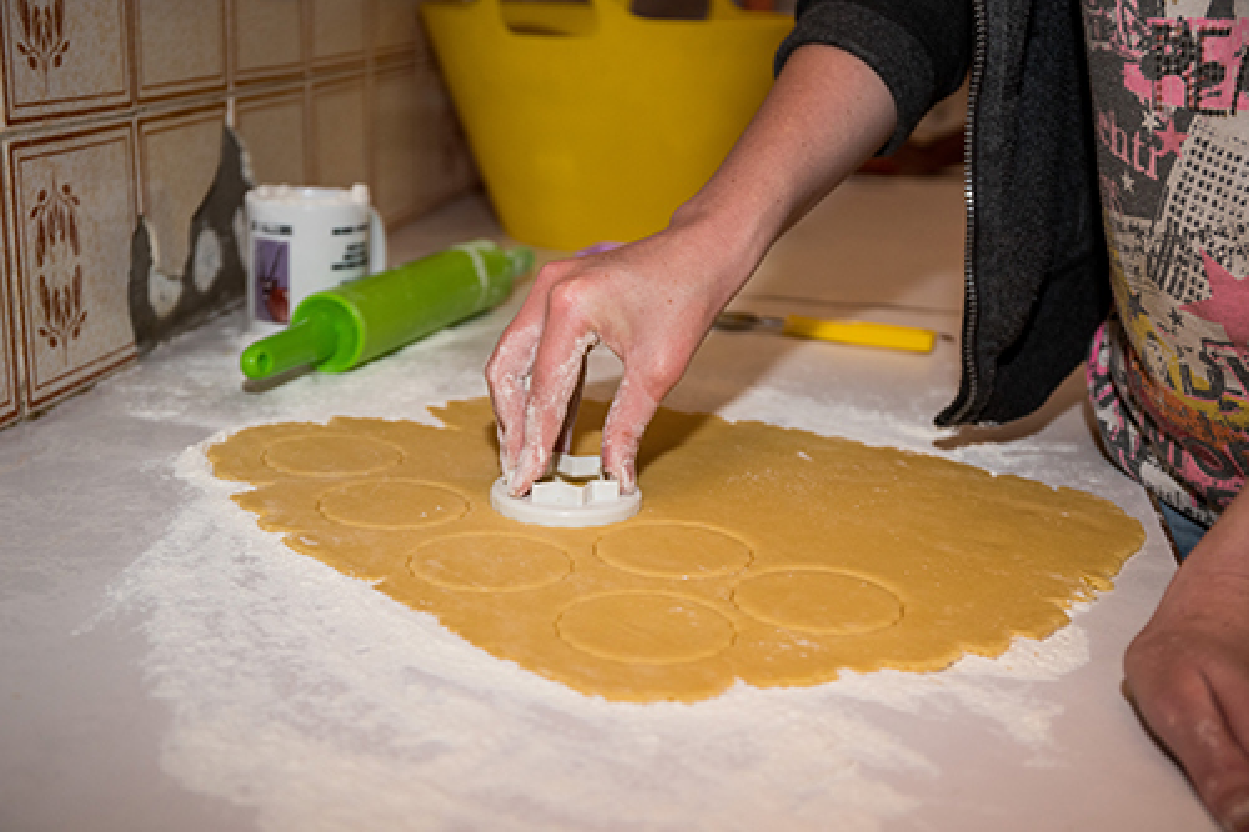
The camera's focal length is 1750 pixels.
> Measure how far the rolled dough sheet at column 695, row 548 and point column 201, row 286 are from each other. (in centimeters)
48.4 cm
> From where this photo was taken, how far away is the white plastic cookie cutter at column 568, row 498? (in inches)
34.8 in
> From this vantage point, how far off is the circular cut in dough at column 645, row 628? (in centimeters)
78.4 cm
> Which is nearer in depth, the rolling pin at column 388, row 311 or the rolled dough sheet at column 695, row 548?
the rolled dough sheet
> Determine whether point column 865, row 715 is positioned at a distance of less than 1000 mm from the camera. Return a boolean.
true
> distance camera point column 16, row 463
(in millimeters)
923 mm
